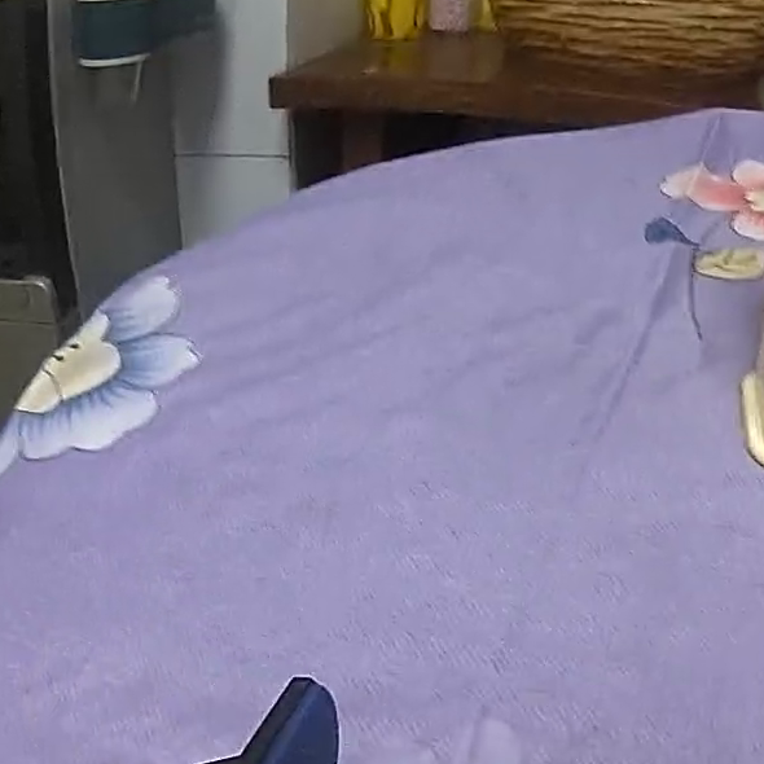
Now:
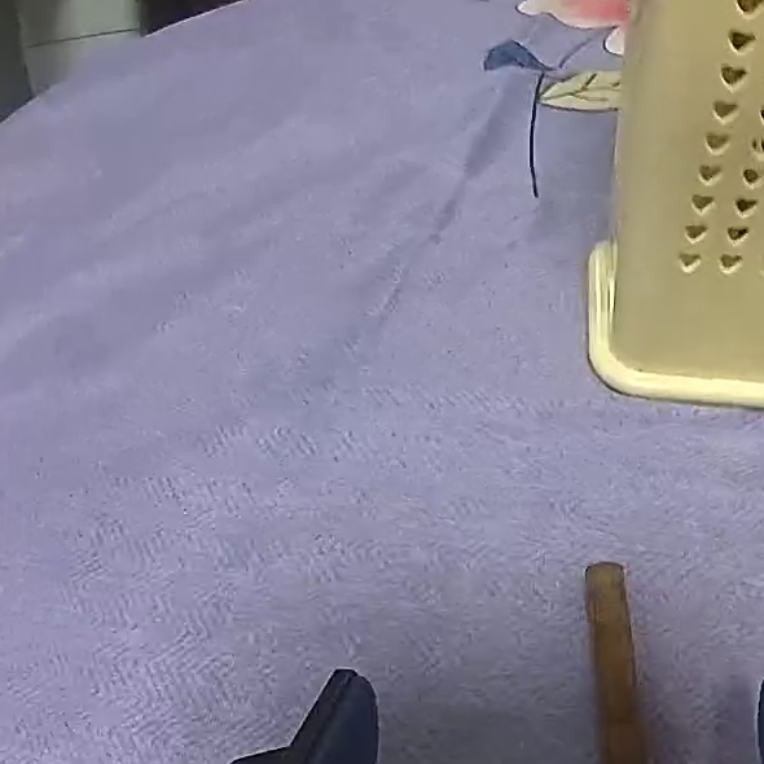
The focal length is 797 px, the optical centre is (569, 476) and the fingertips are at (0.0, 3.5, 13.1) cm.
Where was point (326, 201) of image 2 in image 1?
[554, 326]
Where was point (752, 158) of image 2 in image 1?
out of view
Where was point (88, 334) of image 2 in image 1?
[384, 391]
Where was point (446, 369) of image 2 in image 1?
[656, 444]
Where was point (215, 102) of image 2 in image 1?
[440, 242]
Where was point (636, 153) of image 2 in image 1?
out of view
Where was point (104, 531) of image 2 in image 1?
[429, 520]
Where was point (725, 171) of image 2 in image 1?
out of view
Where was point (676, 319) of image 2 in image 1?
out of view
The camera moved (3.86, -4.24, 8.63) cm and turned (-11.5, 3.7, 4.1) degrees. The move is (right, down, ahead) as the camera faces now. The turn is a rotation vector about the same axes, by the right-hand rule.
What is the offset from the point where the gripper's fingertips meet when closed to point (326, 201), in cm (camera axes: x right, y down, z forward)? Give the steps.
Match in image 1: (554, 326)
Lens distortion: too large to triangulate
Depth: about 22.4 cm
Right of the camera: about -7.4 cm
Down from the camera: about -8.4 cm
Offset = (right, down, depth) - fingertips = (-7.4, -8.4, 22.4) - (0.0, 3.5, 13.1) = (-7.4, -11.9, 9.3) cm
Between the fingers? no
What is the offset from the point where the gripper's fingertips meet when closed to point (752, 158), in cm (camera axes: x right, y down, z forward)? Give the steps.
Match in image 1: out of view, so can't triangulate
Depth: about 13.7 cm
Right of the camera: about 3.4 cm
Down from the camera: about -5.9 cm
Offset = (right, down, depth) - fingertips = (3.4, -5.9, 13.7) - (0.0, 3.5, 13.1) = (3.4, -9.4, 0.6) cm
Between the fingers? no
